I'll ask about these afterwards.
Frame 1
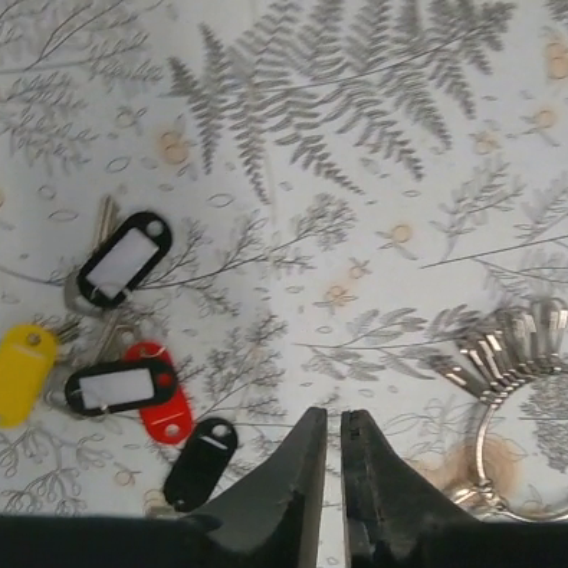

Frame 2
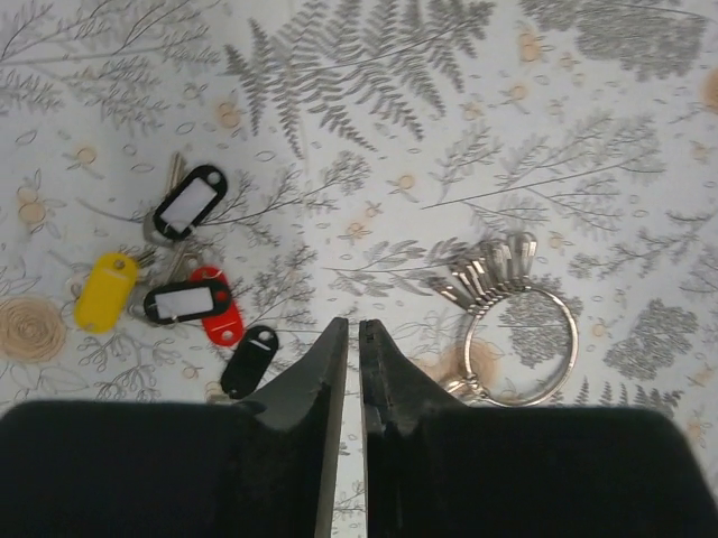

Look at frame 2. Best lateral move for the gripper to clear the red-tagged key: right.
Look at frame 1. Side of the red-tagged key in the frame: left.
